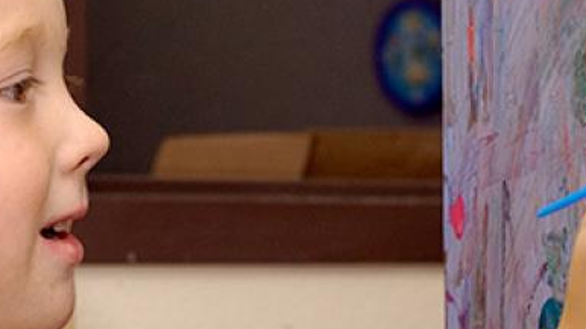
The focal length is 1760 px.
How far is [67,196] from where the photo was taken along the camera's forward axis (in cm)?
86

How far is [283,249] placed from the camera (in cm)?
187

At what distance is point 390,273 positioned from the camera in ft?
6.36

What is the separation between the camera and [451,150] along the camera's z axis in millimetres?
1040

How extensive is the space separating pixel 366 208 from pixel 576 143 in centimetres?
98

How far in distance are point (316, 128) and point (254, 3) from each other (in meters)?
0.46

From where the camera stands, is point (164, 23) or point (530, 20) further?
point (164, 23)

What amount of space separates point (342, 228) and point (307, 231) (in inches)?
1.7

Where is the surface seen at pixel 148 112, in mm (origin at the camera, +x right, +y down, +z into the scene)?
(-465, -166, 5666)

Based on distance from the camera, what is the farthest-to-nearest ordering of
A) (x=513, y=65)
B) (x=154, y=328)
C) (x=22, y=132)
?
(x=154, y=328) → (x=513, y=65) → (x=22, y=132)

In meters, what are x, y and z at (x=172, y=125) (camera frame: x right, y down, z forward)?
(-0.39, -0.13, 5.64)

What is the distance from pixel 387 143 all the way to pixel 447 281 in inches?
58.5

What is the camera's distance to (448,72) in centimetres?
104

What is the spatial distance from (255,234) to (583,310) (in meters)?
1.12

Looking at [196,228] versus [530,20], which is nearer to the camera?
[530,20]

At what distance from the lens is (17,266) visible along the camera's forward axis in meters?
0.84

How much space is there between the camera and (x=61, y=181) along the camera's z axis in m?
0.86

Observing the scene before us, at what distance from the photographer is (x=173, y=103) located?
222 inches

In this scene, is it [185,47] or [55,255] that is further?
[185,47]

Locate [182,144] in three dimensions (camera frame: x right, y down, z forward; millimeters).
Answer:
(-189, -34, 3039)

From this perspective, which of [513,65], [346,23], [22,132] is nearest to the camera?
[22,132]

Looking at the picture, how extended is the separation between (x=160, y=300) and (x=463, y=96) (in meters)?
0.82

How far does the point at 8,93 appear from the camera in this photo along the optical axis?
33.1 inches
